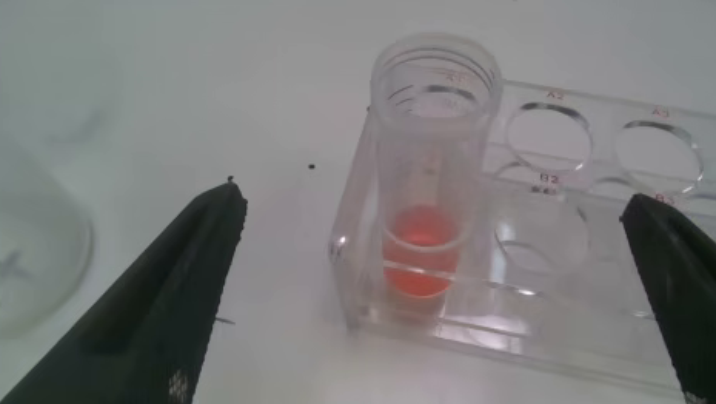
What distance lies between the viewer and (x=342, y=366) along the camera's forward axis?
200 millimetres

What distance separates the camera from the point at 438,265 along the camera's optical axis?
0.525 feet

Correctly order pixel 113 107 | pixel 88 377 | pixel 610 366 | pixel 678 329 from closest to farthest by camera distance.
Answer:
1. pixel 88 377
2. pixel 678 329
3. pixel 610 366
4. pixel 113 107

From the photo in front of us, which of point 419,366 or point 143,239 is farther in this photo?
point 143,239

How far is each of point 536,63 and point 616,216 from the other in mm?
143

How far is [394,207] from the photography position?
16.0cm

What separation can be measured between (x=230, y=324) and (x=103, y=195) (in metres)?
0.09

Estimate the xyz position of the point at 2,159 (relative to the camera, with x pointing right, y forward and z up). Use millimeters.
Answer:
(-174, 257, 20)

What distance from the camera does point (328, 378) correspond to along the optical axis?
19.8 cm

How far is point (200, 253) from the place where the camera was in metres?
0.10

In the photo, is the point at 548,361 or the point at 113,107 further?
the point at 113,107

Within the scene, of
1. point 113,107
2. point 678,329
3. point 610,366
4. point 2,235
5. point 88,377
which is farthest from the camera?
point 113,107

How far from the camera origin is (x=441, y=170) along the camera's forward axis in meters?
0.15

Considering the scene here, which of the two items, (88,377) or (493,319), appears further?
(493,319)

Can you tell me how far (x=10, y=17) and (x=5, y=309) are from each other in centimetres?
18.6

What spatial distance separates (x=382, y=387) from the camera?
0.641ft

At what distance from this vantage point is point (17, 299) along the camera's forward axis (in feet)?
0.71

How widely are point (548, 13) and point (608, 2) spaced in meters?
0.04

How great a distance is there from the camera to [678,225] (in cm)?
10.1

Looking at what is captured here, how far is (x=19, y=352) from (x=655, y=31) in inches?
14.19

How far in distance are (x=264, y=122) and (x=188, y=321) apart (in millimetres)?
182

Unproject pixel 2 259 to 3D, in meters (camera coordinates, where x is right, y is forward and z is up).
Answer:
(-0.155, 0.227, -0.026)

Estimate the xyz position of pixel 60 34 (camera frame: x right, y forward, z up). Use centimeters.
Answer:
(-16.9, 30.0, 9.5)
